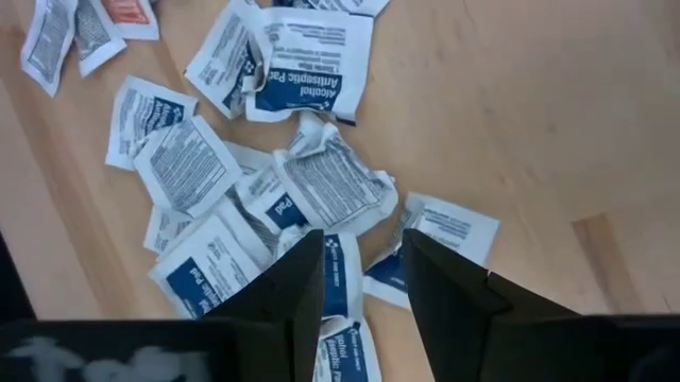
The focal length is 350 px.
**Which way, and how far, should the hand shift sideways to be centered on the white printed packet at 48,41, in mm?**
left by 174 millimetres

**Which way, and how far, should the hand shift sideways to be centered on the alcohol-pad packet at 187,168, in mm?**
left by 82 millimetres

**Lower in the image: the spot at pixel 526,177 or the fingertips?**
the fingertips

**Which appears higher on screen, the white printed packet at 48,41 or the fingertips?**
the white printed packet at 48,41

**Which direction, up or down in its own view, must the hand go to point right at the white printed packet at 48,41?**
up

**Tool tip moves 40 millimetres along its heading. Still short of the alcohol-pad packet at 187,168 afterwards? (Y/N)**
Y

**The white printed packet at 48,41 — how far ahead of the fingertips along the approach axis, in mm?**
about 115 millimetres

